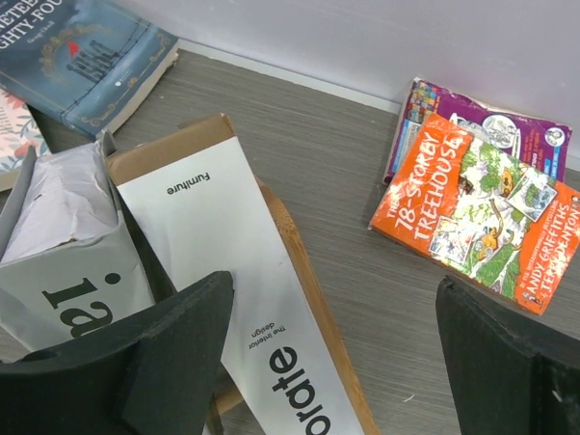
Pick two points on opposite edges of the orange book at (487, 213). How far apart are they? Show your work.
Actual span ≈ 19.6 cm
Edges: (399, 167), (571, 257)
Apparent span = √((571 - 399)² + (257 - 167)²) = 194 px
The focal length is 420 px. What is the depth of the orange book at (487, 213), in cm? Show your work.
Distance from the camera = focal length · actual span / apparent span = 420 · 19.6 / 194 = 42.4 cm
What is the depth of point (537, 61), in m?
0.42
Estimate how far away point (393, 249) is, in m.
0.45
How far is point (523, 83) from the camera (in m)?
0.45
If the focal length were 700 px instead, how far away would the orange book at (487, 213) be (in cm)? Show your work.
Distance from the camera = focal length · actual span / apparent span = 700 · 19.6 / 194 = 70.7 cm
